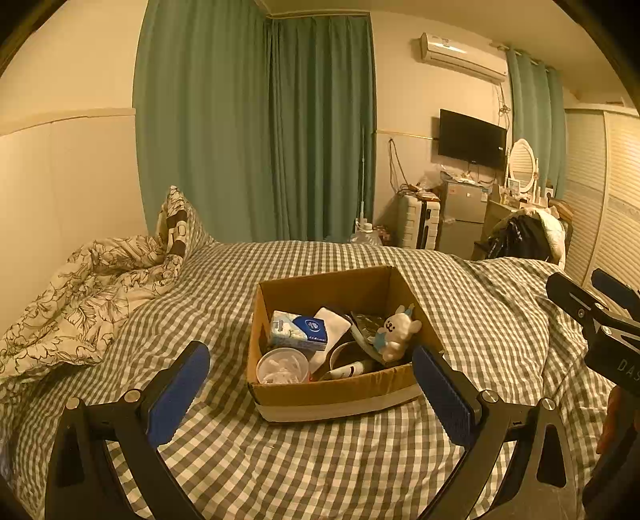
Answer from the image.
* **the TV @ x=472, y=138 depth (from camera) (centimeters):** 159.8
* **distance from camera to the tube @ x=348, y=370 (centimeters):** 28.2
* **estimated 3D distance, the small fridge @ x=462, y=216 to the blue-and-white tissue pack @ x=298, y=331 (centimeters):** 189.8
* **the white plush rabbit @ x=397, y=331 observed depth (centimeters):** 29.6
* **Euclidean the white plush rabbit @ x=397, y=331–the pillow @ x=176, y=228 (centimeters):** 51.9
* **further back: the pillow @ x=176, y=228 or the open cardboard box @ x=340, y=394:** pillow
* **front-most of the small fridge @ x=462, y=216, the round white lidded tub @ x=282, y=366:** round white lidded tub
